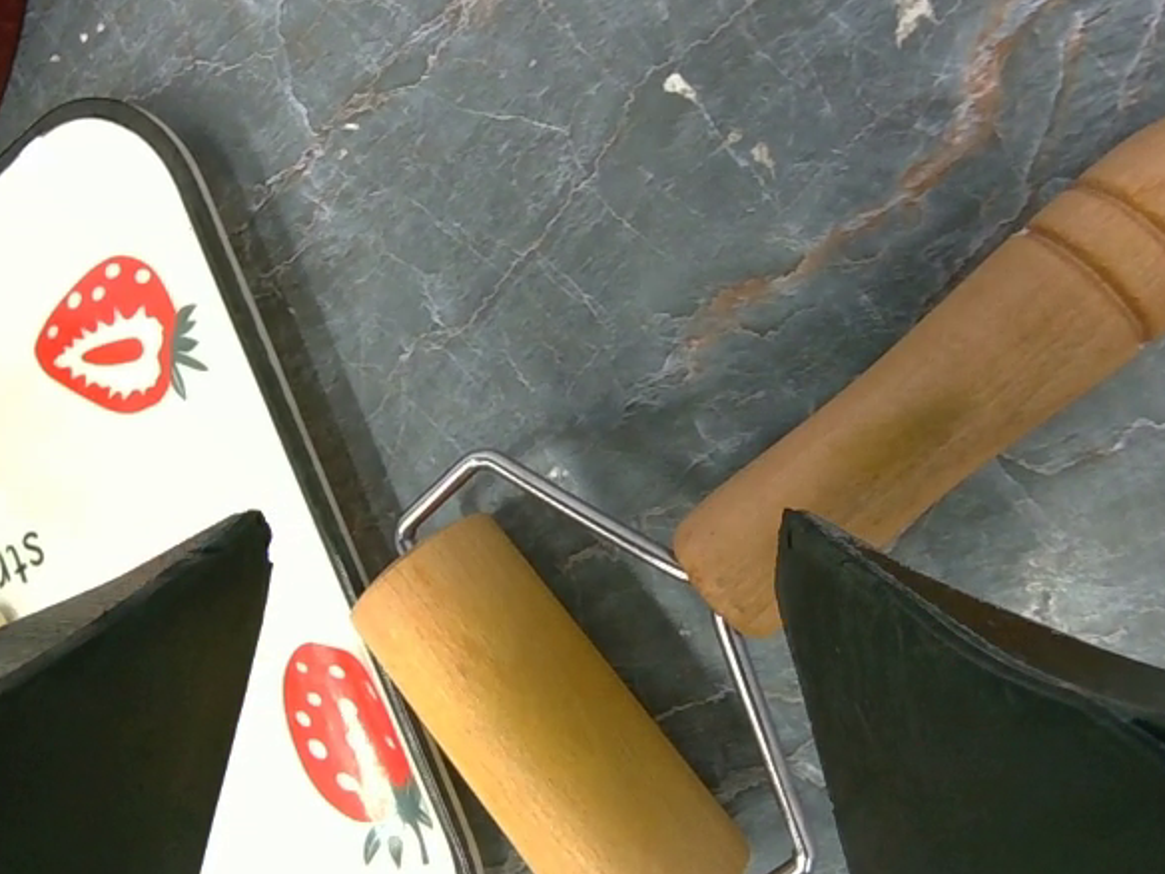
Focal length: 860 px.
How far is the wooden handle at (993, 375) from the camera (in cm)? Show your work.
True span ≈ 2.6 cm
Edge pixels: (937, 305), (1035, 427)
Apparent span = √((1035 - 937)² + (427 - 305)²) = 156 px
Depth = focal length × true span / apparent span = 860 × 2.6 / 156 = 14.3 cm
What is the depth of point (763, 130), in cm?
18.2
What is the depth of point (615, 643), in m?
0.20
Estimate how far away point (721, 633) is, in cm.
17.3
